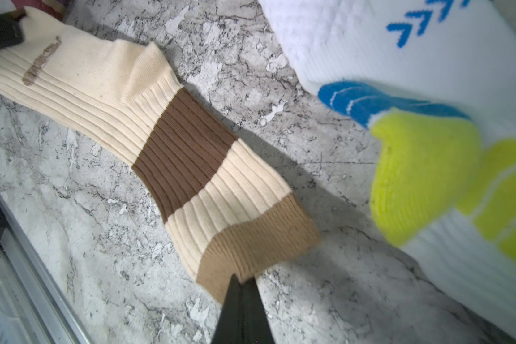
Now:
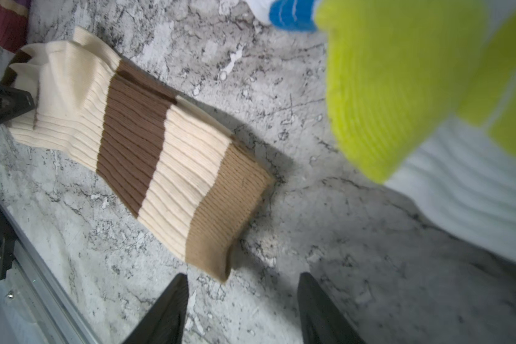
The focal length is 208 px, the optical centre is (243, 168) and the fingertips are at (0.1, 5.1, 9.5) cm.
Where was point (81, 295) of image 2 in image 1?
[79, 296]
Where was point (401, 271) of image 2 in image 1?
[396, 311]
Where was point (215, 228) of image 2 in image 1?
[240, 253]
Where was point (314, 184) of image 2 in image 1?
[333, 229]
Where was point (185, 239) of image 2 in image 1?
[201, 255]
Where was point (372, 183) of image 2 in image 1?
[384, 240]
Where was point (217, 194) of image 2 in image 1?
[255, 227]
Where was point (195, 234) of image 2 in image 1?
[213, 251]
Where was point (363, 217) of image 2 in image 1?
[370, 263]
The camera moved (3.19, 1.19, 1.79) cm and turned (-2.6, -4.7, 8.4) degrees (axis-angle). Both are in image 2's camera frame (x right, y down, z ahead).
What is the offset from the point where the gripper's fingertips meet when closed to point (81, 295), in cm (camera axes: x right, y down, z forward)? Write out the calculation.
Match in image 1: (79, 296)
Lens distortion: small
Corrected for the turn = (79, 296) rotated by (2.6, 4.7, -8.4) degrees = (127, 296)
Shift in x = 127 − 81 = 46 px
Pixels from centre = 127 − 243 = -116 px
Depth = (focal length × move right − pixels from centre × move ahead) / shift = (208 × 3.19 − (-116) × 1.79) / 46 = (663.52 − (-207.64)) / 46 = 871.16 / 46 = 18.9 cm
Right of the camera ≈ -14.6 cm
Down from the camera ≈ 10.8 cm
Offset = (right, down, depth) − fingertips = (-14.6, 10.8, 18.9) − (0.1, 5.1, 9.5) = (-14.7, 5.7, 9.4) cm
If I closed now, would that point be between the fingertips? no
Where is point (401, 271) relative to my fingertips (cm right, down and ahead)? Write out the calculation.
Match in image 1: (396, 311)
Lens distortion: small
Corrected for the turn = (396, 311) rotated by (2.6, 4.7, -8.4) degrees = (439, 281)
Shift in x = 439 − 401 = 38 px
Pixels from centre = 439 − 243 = 196 px
Depth = (focal length × move right − pixels from centre × move ahead) / shift = (208 × 3.19 − 196 × 1.79) / 38 = (663.52 − 350.84) / 38 = 312.68 / 38 = 8.2 cm
Right of the camera ≈ 6.3 cm
Down from the camera ≈ 3.8 cm
Offset = (right, down, depth) − fingertips = (6.3, 3.8, 8.2) − (0.1, 5.1, 9.5) = (6.2, -1.3, -1.3) cm
If I closed now, would that point be between the fingertips? no
